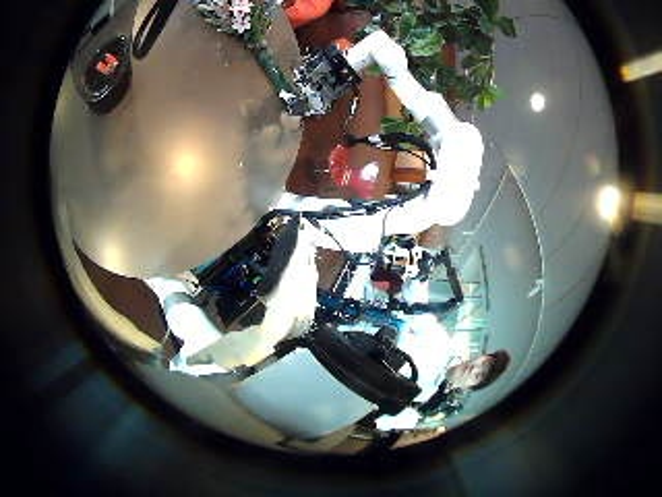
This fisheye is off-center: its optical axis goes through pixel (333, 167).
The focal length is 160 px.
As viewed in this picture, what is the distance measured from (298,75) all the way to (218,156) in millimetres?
332

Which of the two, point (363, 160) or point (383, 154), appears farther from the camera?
point (383, 154)

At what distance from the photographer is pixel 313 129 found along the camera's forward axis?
1957mm

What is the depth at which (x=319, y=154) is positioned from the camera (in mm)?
2109

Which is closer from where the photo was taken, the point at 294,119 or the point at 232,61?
the point at 232,61

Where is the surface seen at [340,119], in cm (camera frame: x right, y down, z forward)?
(11.4, -83.4, 259.3)

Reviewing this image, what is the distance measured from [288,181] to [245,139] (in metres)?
1.272

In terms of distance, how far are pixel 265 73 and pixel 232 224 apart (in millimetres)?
454

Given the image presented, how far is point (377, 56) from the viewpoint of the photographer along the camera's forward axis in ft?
1.148

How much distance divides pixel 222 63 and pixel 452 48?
18.433ft

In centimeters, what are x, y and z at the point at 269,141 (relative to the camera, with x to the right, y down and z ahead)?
(-19.9, -8.2, 46.5)

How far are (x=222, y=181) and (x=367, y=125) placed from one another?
389.2 centimetres

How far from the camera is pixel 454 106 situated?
3.858 metres

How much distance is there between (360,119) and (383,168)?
340.0 centimetres

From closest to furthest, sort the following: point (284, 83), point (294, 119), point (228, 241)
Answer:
point (228, 241)
point (284, 83)
point (294, 119)

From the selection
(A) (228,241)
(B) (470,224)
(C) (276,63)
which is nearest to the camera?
(A) (228,241)

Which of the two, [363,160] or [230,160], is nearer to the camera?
[230,160]

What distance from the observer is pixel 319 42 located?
1.865m

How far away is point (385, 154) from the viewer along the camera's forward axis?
646.7 cm

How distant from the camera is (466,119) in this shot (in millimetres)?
3568

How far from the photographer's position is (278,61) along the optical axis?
448mm

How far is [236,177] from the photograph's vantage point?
1.219 feet

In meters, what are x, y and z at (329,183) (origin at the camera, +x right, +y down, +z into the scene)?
(-0.056, 0.233, 2.413)
